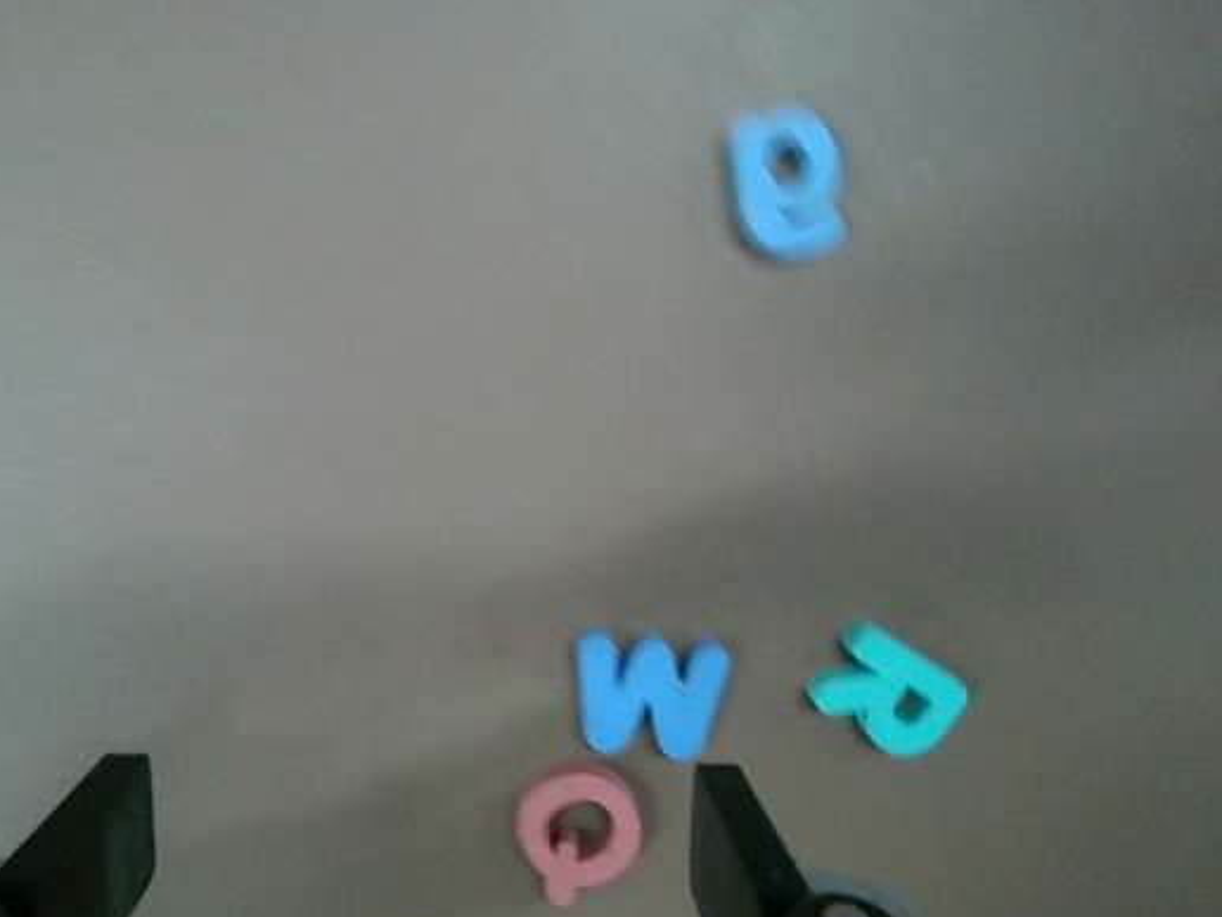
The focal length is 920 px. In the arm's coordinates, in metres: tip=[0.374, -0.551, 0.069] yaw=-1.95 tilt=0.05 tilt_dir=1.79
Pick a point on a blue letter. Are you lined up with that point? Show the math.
Blue letter: at (619, 693)
Going straight down, the gripper lands at: (455, 658)
Offset right in the picture ≈ 0.043 m
Offset up in the picture ≈ -0.006 m
Picture right, in the arm's axes = (cos(yaw), sin(yaw)) = (cos(-1.95), sin(-1.95)) = (-0.370, -0.929)
Picture up, in the arm's axes = (-sin(yaw), cos(yaw)) = (0.929, -0.370)
Move = offset right × picture right + offset up × picture up = 0.043 × (-0.370, -0.929) + (-0.006) × (0.929, -0.370) = (-0.021, -0.038) m
Goal = tip + move = (0.374, -0.551) + (-0.021, -0.038) = (0.353, -0.589) m
Length of the move = √((-0.021)² + (-0.038)²) = 0.043 m
Lined up (within 0.02 m)? 0.043 ≥ 0.02, so no
